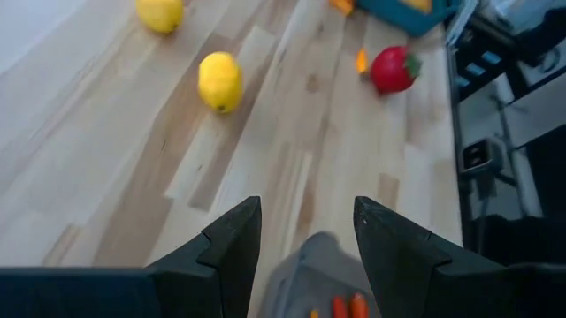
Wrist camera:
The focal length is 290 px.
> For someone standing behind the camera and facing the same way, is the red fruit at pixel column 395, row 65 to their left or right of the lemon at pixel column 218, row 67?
Right
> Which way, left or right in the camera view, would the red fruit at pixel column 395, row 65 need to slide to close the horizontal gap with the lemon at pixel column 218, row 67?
Left
